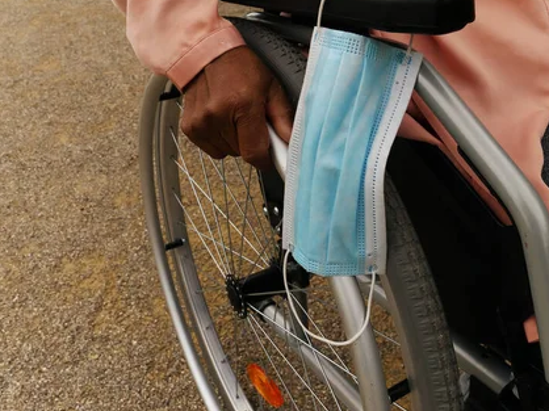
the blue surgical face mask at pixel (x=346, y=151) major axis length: 17cm
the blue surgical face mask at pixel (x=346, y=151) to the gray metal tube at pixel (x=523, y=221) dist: 13cm
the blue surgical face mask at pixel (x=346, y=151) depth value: 74cm
